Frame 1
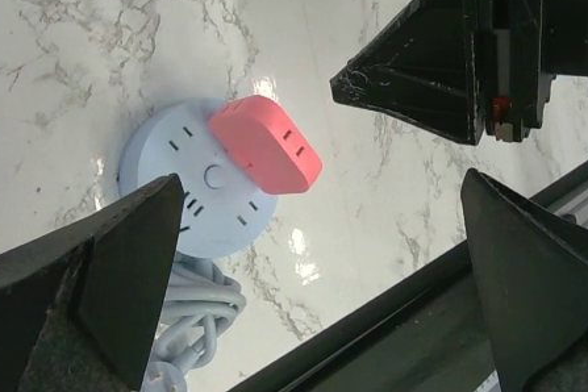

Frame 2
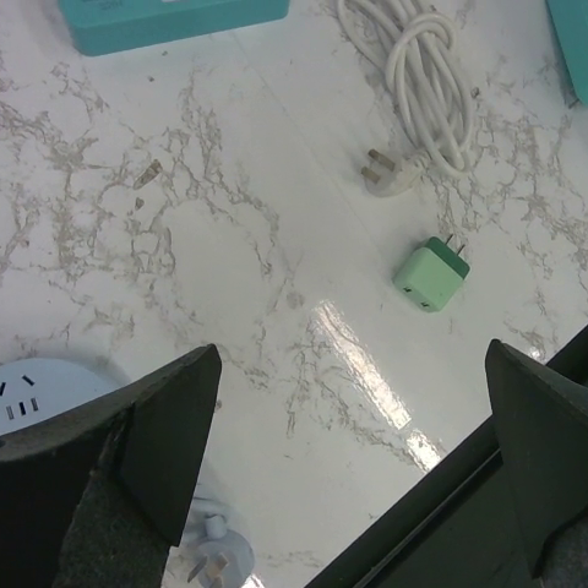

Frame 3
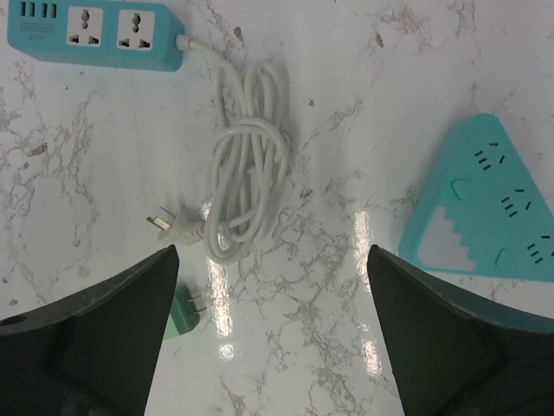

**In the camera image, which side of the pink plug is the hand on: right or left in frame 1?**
Right

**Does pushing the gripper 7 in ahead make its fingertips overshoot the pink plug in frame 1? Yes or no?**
Yes

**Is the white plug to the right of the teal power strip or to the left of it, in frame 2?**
Right

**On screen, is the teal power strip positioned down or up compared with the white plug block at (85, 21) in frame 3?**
Down

